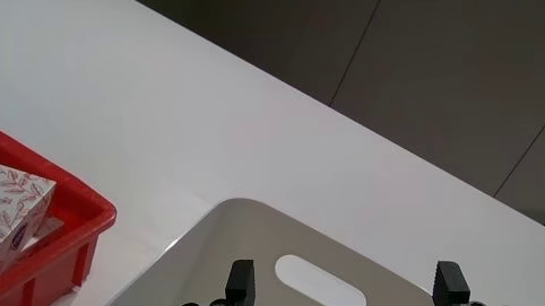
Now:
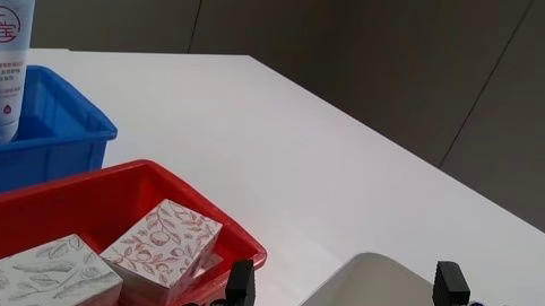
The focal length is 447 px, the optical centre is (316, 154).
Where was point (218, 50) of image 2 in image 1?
out of view
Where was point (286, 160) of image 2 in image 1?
[152, 102]
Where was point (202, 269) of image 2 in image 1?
[35, 238]
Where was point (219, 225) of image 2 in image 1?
[52, 183]
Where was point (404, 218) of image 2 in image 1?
[286, 156]
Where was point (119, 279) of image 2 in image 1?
out of view
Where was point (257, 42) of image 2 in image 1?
out of view
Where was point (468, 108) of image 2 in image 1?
[353, 43]
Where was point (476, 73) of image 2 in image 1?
[359, 7]
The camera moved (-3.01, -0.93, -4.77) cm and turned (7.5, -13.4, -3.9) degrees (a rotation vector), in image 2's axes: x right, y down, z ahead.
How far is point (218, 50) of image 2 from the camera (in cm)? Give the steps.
Match in image 1: out of view, so can't triangulate
Depth by eye ≈ 200.1 cm
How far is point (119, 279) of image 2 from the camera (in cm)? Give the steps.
Match in image 1: out of view, so can't triangulate
Depth by eye ≈ 32.1 cm
